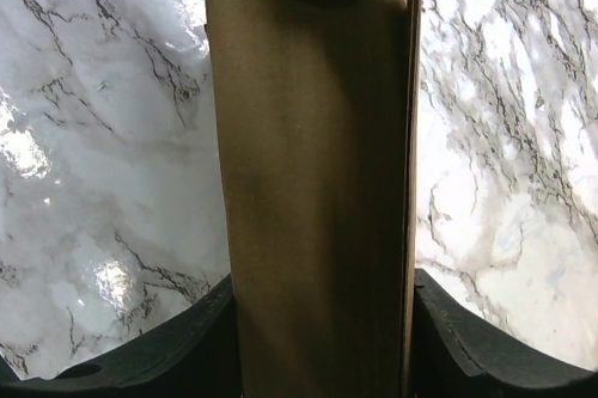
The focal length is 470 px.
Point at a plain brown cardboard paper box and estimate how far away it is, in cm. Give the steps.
Position in the image: (315, 66)
Edges: (229, 236), (412, 236)
Apparent span = 412 − 229 = 183 px
Physical span ≈ 4.6 cm
Distance = focal length × physical span ÷ apparent span = 470 × 4.6 ÷ 183 = 11.8 cm
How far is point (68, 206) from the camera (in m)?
0.184
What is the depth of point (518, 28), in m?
0.239
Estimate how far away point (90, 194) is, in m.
0.186
